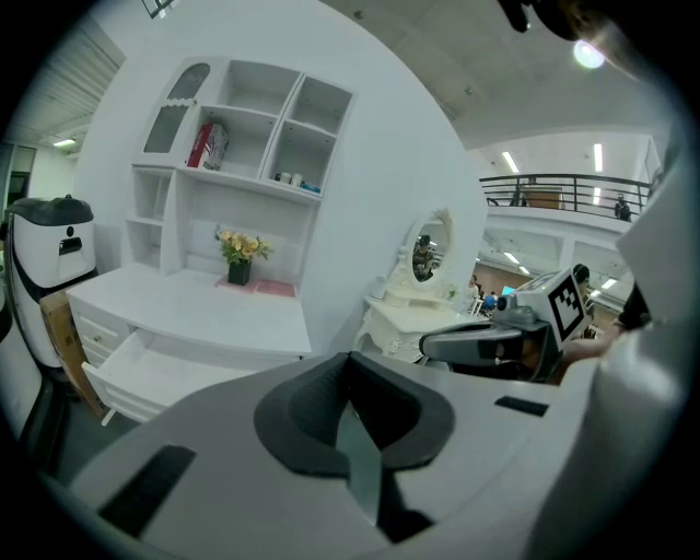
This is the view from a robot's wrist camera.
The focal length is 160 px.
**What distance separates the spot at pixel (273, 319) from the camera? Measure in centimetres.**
59.9 centimetres, roughly.

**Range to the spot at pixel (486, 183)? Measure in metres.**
Approximately 3.317 metres.

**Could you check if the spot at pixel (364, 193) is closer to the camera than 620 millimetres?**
No

